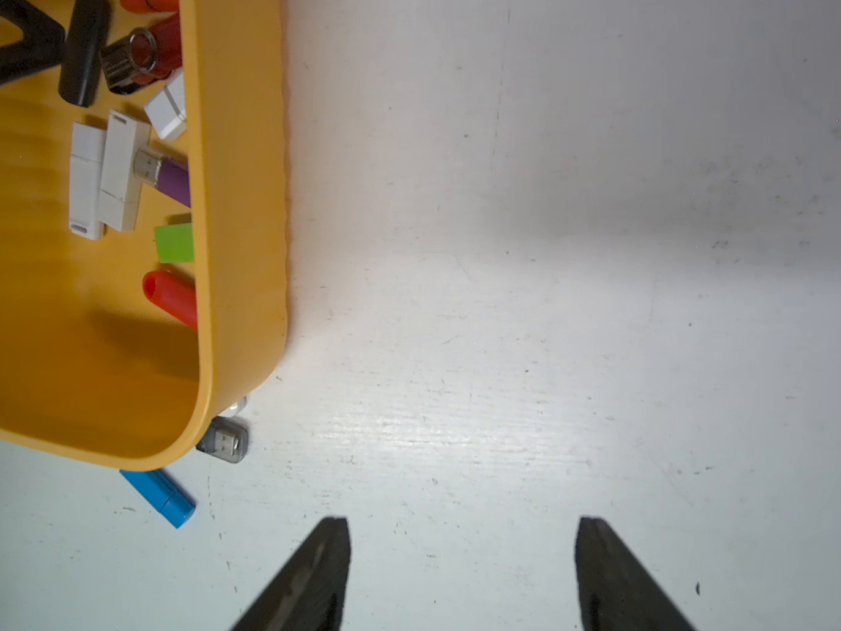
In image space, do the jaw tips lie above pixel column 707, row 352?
no
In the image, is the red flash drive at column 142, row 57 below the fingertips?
no
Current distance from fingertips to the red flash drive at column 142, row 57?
approximately 24.0 centimetres
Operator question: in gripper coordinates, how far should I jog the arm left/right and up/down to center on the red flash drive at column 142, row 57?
left: 14.8 centimetres, then up: 10.0 centimetres
